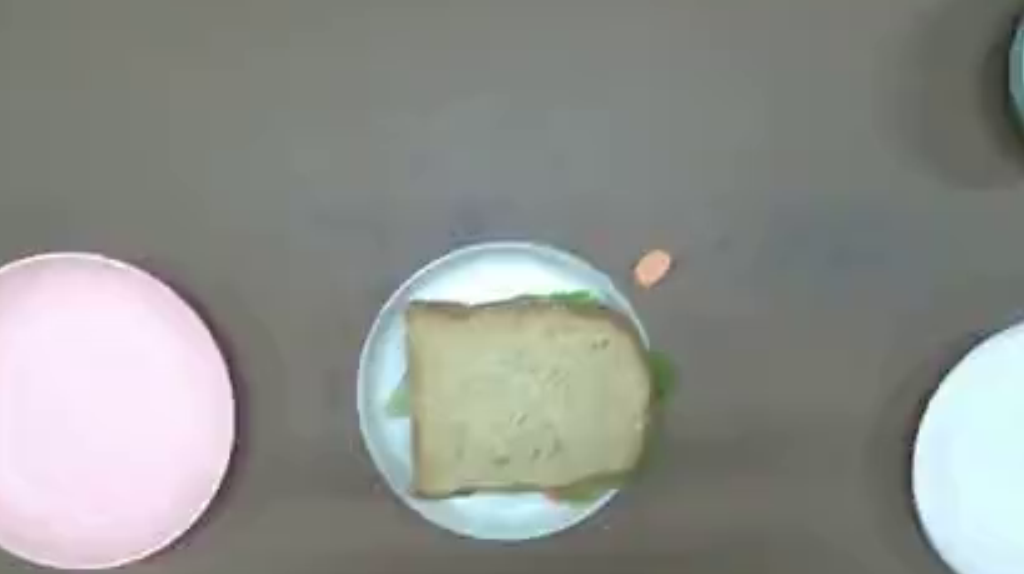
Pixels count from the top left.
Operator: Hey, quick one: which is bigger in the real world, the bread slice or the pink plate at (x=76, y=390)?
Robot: the pink plate
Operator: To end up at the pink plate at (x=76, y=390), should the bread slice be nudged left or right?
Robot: left
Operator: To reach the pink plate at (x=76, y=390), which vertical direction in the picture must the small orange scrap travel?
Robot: down
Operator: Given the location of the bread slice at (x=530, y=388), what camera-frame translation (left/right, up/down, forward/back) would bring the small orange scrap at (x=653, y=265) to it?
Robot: 0.079 m left / 0.077 m down / 0.050 m back
